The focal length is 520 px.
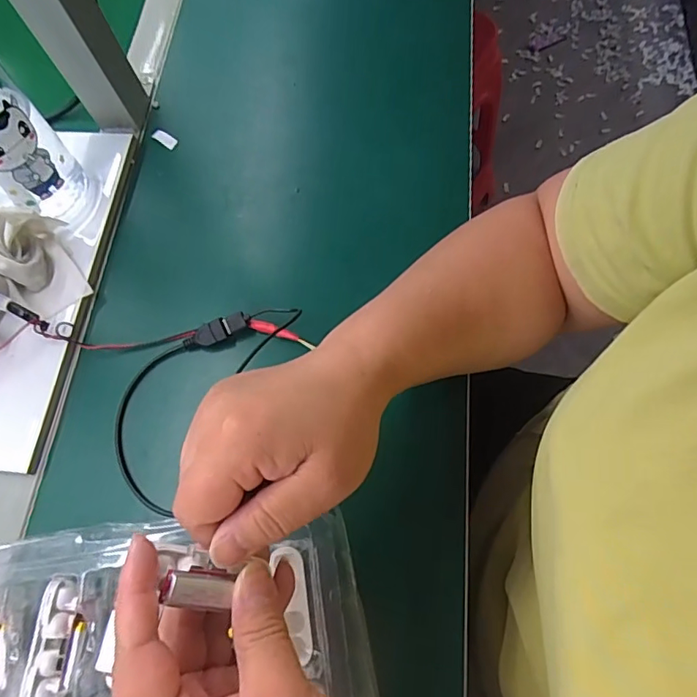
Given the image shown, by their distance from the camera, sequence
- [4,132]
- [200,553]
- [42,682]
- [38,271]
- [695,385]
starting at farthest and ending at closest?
1. [38,271]
2. [4,132]
3. [42,682]
4. [200,553]
5. [695,385]

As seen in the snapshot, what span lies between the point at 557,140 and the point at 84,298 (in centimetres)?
118.8

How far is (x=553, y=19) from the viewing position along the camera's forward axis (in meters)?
1.32

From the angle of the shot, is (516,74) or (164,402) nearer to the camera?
(164,402)

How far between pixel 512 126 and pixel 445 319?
1.16m

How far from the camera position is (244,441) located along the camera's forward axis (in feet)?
0.73

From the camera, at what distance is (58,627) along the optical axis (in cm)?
29.5

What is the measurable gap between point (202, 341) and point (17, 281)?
0.15 metres

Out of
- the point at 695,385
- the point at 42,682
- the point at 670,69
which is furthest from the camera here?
the point at 670,69

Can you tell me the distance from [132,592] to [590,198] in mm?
301

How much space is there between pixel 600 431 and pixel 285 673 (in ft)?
0.58

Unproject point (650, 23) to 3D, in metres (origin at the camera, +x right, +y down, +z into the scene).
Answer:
(0.765, -0.826, 1.314)

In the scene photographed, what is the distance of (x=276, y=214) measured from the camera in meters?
0.44

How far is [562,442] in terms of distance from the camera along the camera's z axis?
277 mm

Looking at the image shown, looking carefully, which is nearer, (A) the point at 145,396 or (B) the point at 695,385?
(B) the point at 695,385

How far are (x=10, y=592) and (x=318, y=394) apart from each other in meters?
0.23

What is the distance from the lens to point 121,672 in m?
0.20

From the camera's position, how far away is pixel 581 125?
48.96 inches

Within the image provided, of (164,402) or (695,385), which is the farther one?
(164,402)

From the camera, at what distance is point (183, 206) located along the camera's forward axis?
17.81 inches

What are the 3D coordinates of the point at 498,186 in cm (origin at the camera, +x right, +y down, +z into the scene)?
(34.4, -37.4, 119.3)

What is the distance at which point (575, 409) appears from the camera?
278 millimetres

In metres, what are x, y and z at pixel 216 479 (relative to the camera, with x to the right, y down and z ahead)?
(-0.056, 0.056, 0.222)
